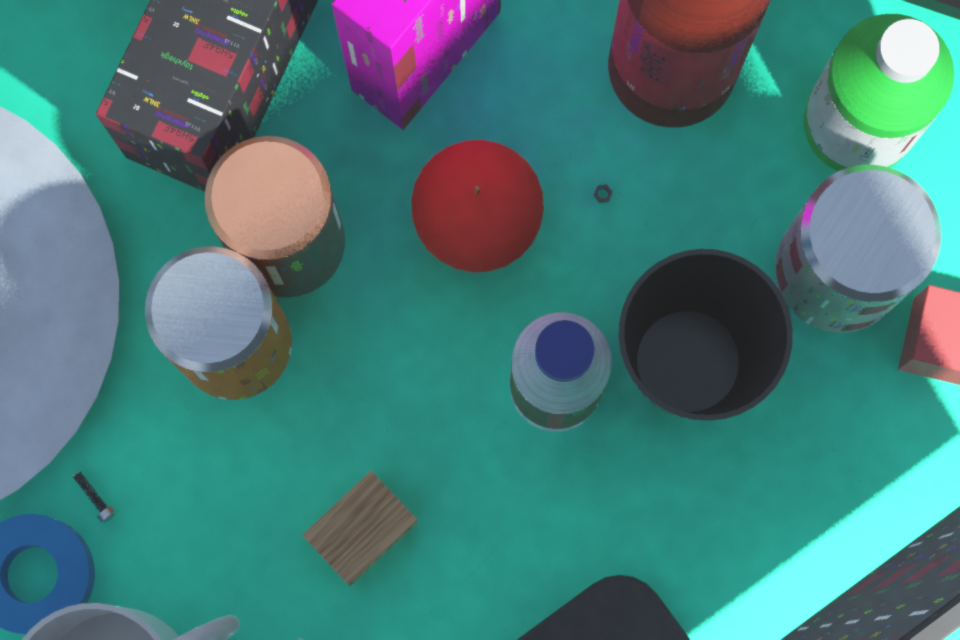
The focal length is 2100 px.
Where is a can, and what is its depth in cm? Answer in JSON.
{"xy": [857, 248], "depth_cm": 110.3}
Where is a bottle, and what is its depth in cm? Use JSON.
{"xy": [559, 371], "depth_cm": 106.4}
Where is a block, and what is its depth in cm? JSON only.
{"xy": [360, 528], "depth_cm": 116.8}
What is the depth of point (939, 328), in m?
1.164
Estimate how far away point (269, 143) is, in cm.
110.1
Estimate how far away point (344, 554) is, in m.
1.166
